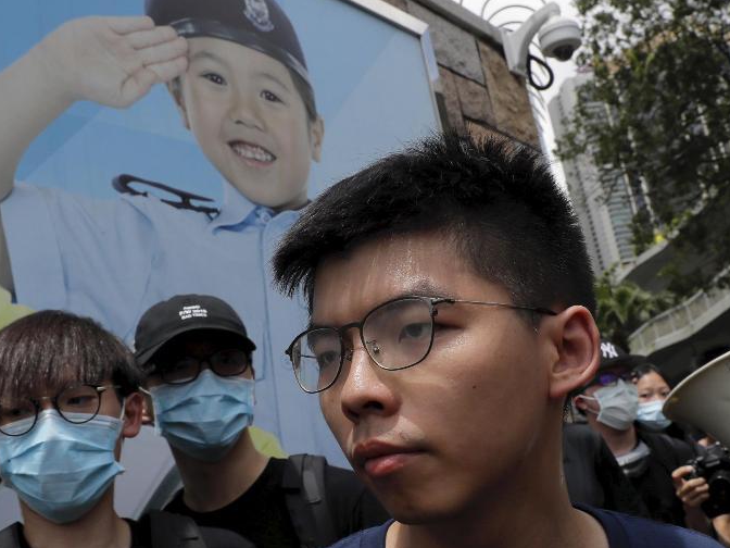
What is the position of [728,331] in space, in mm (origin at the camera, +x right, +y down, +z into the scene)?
(10922, 1716, 25349)

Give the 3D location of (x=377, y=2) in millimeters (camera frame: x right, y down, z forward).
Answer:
(82, -1781, 5581)

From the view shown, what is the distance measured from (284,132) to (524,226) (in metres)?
3.56

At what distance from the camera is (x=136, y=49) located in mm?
3997

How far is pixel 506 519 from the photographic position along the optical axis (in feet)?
3.65

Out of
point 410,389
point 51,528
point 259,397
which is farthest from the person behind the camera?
point 259,397

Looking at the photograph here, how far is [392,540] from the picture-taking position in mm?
1229

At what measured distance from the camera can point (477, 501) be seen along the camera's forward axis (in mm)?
1054

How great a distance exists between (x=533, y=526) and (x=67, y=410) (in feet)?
4.38

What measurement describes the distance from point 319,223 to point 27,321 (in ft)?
4.27

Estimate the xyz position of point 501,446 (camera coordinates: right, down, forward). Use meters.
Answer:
(0.17, 0.21, 1.05)

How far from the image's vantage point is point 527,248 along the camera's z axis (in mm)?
1177

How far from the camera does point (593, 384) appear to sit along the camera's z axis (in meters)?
4.19

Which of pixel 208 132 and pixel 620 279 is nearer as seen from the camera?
pixel 208 132

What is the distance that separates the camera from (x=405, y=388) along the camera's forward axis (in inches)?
40.6

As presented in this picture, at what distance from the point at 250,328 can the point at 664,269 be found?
32.1ft

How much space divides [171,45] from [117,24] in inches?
11.6

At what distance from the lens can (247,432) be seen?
2561 millimetres

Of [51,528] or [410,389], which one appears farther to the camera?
[51,528]

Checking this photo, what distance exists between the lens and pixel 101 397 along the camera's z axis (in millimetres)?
2118

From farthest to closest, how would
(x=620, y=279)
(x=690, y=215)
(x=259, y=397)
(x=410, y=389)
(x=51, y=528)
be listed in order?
1. (x=620, y=279)
2. (x=690, y=215)
3. (x=259, y=397)
4. (x=51, y=528)
5. (x=410, y=389)

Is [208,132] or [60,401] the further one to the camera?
[208,132]

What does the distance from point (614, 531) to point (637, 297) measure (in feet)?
103
